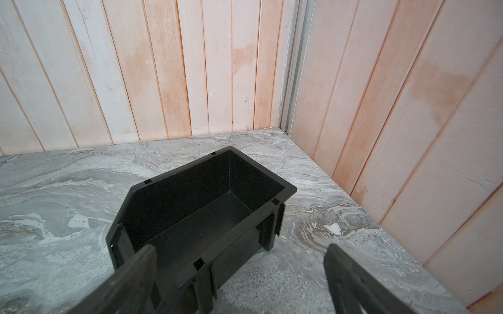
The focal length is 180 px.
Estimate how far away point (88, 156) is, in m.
0.395
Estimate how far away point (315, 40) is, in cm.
39.4
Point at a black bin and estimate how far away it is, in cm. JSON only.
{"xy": [207, 211], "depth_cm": 27.5}
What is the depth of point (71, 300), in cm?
17.8
